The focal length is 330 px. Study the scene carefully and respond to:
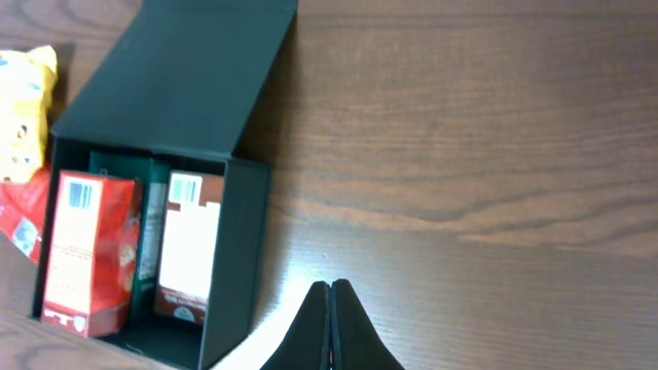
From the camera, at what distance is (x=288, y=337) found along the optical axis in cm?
6.3

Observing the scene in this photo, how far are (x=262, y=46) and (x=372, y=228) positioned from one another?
0.668ft

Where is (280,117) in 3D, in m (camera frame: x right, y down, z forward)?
(-0.047, -0.067, 0.342)

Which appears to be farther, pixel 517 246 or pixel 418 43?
pixel 418 43

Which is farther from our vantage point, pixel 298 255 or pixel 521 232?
pixel 298 255

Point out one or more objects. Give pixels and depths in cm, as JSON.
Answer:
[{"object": "dark green pack", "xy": [149, 222], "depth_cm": 33.3}, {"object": "lid", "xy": [185, 83], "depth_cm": 31.8}, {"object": "container", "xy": [242, 256], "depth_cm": 30.7}]

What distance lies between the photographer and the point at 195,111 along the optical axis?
0.30m

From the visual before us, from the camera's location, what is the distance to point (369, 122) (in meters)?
0.32

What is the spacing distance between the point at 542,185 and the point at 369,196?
145 mm

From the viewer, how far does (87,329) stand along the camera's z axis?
0.942ft

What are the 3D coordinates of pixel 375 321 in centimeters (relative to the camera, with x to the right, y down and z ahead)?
(4.6, 12.8, 30.9)

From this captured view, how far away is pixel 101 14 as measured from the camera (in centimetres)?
41.3

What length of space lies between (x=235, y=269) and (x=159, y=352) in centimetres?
9.6

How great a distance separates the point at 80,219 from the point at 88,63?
0.23 m

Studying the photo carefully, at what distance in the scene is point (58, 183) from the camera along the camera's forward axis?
313mm

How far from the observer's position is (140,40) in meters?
0.37

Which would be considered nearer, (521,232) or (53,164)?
(521,232)

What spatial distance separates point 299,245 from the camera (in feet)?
1.09
